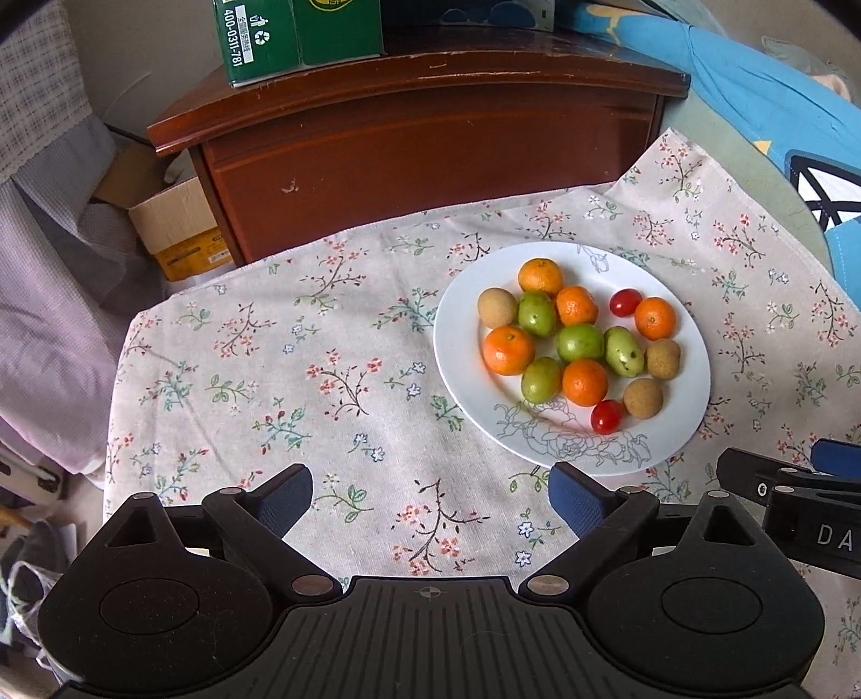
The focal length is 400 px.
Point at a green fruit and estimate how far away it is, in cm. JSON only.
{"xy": [542, 377], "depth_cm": 23.5}
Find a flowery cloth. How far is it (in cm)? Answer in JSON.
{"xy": [303, 355], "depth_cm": 28.4}
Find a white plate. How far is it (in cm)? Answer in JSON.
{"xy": [551, 433], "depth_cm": 22.8}
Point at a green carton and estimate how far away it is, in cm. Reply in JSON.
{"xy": [276, 52], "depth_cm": 19.5}
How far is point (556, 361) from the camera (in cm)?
26.3
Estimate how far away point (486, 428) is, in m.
0.228
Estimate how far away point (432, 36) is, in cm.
29.5
